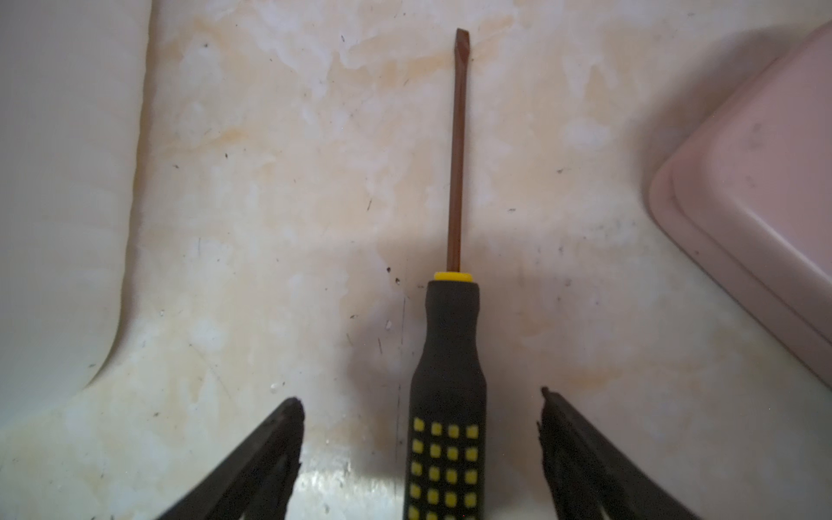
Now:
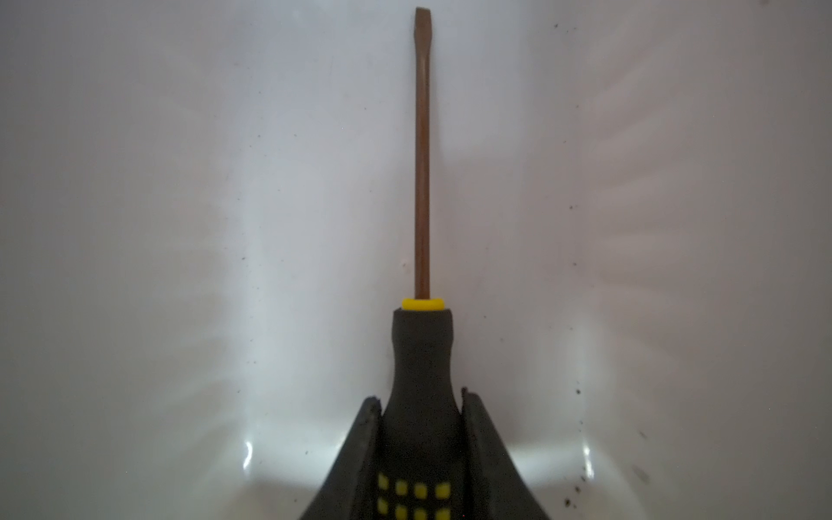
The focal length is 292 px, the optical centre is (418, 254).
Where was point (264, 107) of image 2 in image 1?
out of view
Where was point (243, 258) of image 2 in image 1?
out of view
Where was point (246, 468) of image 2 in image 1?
out of view
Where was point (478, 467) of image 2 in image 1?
on the gripper
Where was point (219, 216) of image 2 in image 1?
out of view
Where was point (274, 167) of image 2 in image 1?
out of view
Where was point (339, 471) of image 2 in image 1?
on the gripper
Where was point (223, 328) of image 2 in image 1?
out of view
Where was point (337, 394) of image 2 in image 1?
out of view
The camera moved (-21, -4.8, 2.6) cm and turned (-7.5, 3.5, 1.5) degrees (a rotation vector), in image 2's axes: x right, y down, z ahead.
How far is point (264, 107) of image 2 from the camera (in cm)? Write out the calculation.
Same point in image 1: out of view, so can't triangulate
Depth by eye ≈ 11.7 cm
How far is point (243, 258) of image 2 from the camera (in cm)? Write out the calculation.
Same point in image 1: out of view, so can't triangulate
Depth by eye ≈ 11.7 cm
